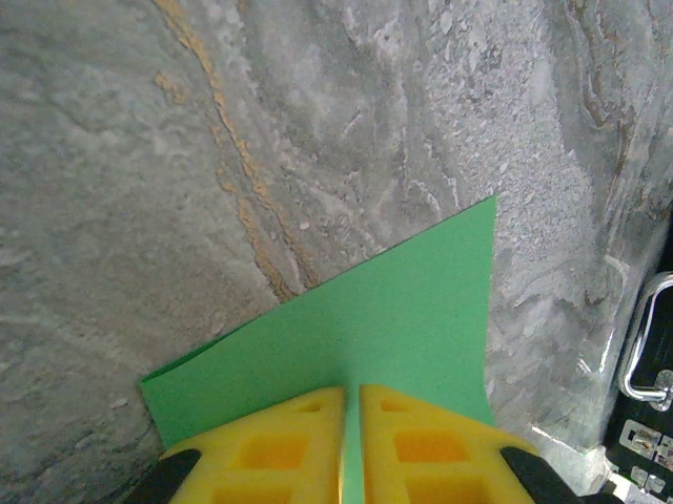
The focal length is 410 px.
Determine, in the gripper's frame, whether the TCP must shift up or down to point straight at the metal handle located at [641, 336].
The gripper should go down.
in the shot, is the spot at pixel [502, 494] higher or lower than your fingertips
The spot at pixel [502, 494] is lower in the shot.
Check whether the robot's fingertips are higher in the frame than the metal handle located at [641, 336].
No.
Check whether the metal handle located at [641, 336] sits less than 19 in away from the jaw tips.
Yes.
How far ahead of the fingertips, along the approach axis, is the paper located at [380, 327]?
1.1 cm more.
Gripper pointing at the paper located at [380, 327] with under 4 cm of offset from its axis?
Yes.
